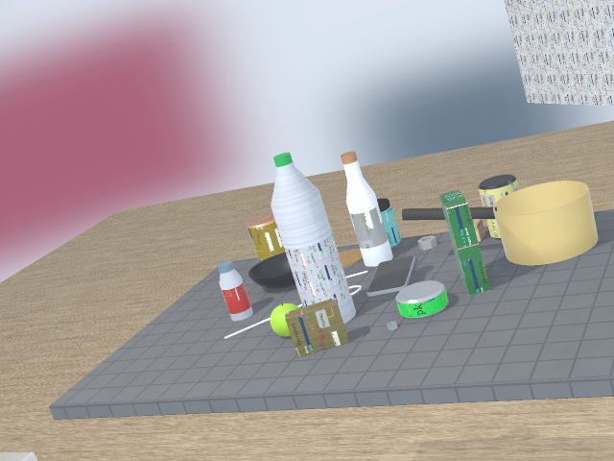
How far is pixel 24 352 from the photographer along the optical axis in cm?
502.0

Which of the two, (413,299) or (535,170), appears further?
(535,170)

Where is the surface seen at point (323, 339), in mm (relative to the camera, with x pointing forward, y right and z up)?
(1525, 28, -181)

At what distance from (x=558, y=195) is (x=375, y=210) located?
352mm

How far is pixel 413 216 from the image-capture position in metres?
1.706

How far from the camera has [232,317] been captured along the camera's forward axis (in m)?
1.788

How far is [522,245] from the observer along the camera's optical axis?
1.606m

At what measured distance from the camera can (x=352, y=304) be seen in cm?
163.1

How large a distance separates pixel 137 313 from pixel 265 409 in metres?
3.749

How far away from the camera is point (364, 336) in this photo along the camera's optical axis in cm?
153.4

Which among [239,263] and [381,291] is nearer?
[381,291]

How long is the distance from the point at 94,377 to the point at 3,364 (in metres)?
3.475

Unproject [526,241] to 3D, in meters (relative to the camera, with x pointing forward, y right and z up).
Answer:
(1.598, 0.381, -0.019)

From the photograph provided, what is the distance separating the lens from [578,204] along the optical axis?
157.5 centimetres

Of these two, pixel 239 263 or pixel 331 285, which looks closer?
pixel 331 285

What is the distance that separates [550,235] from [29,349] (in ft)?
13.255

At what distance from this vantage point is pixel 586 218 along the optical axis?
159.1cm
